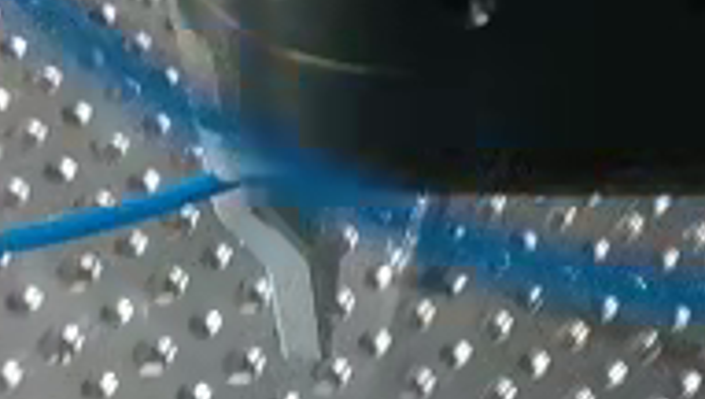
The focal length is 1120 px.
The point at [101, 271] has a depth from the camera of 0.267 metres.
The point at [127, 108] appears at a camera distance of 0.303 metres.
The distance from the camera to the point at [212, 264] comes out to 0.273 metres.
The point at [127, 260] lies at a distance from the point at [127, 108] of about 0.051 metres.
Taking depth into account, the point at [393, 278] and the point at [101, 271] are 0.070 metres apart.
